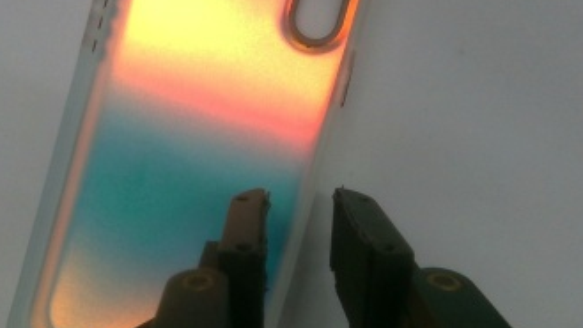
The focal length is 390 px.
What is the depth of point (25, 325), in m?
0.13
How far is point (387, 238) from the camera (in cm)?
7.4
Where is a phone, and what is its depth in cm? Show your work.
Location: (209, 87)
Edges: (61, 130), (311, 196)
Span in pixels = √((311 - 61)² + (196 - 130)²) = 259 px
Actual span ≈ 8.5 cm
Depth = focal length × actual span / span in pixels = 390 × 8.5 / 259 = 12.8 cm
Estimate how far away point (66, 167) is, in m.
0.13
